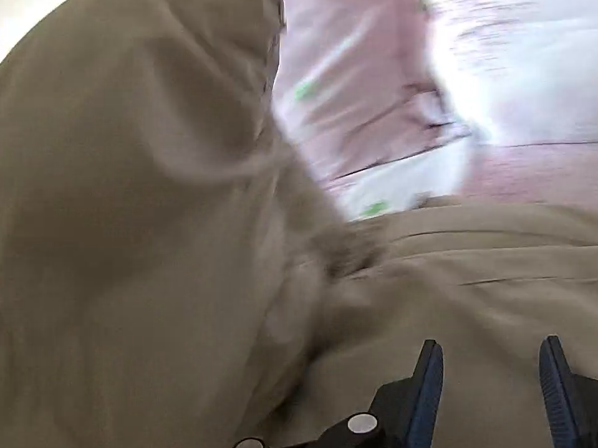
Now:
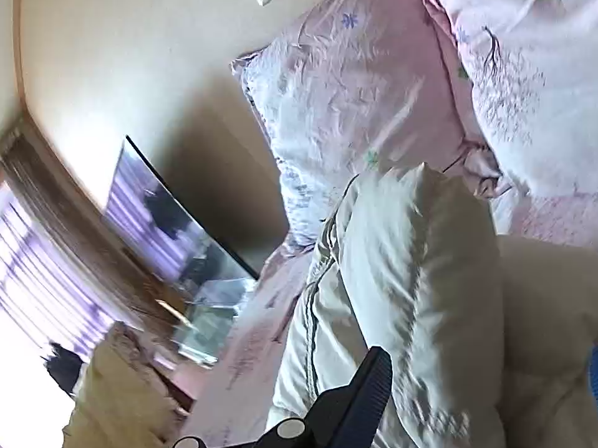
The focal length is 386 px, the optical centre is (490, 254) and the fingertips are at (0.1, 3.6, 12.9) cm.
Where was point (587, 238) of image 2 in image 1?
[563, 186]
